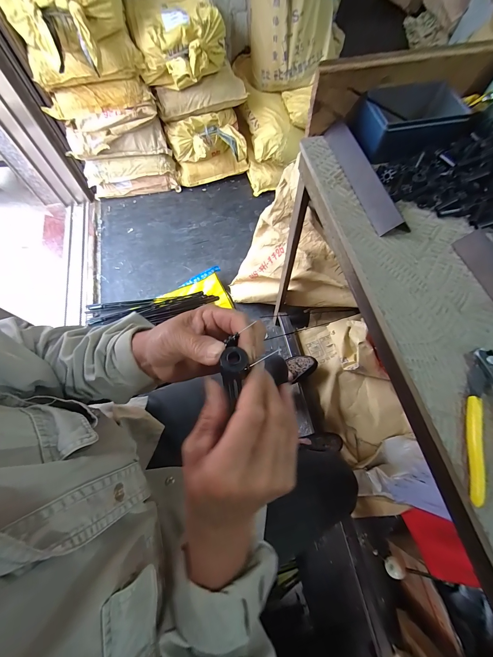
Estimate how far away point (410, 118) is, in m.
0.407
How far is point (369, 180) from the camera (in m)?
0.410
